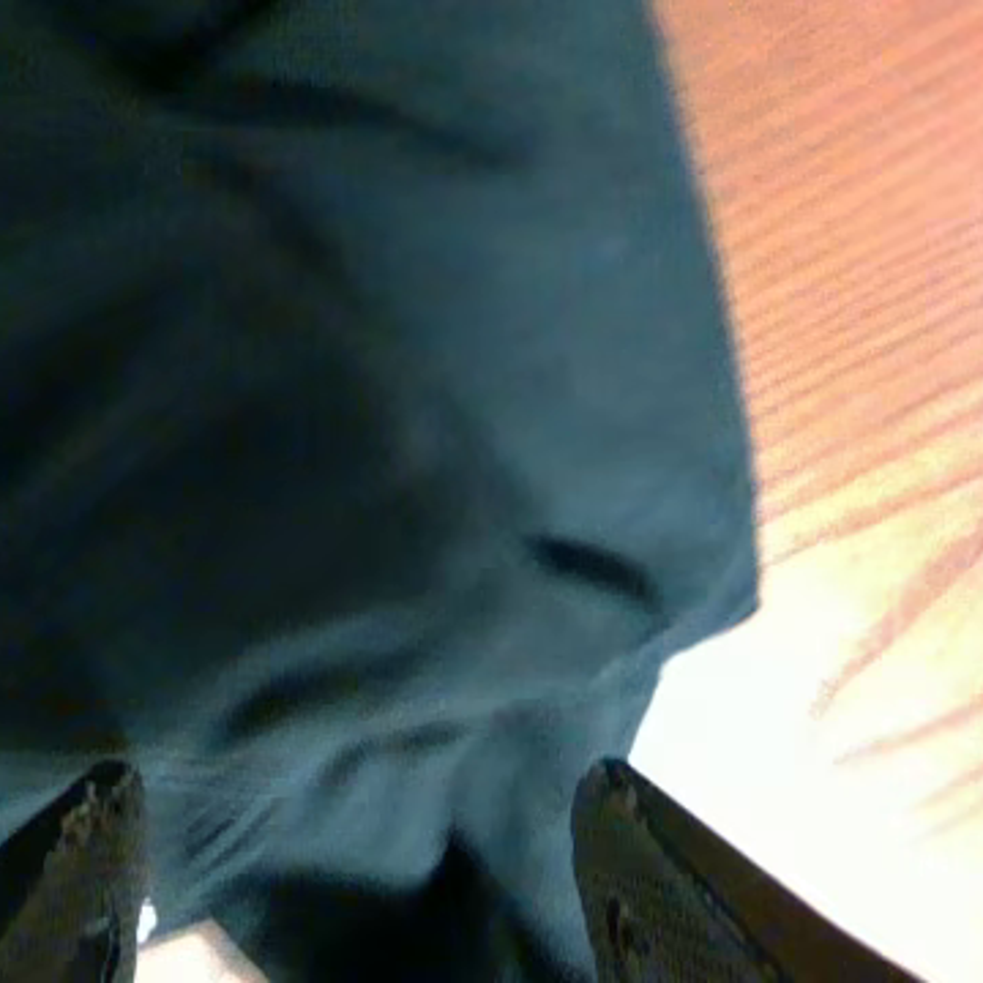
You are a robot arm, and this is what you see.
My fingers reach the fabric @ (197, 296) once I move 1 inch left, 1 inch up and 3 inches forward.
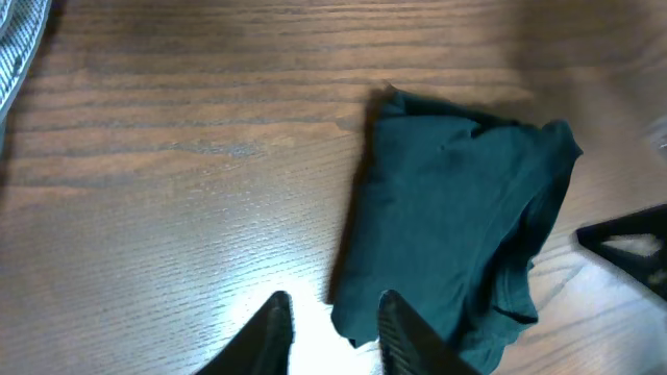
My fingers reach the grey garment @ (22, 19) once I move 6 inches left, 3 inches up and 4 inches forward.
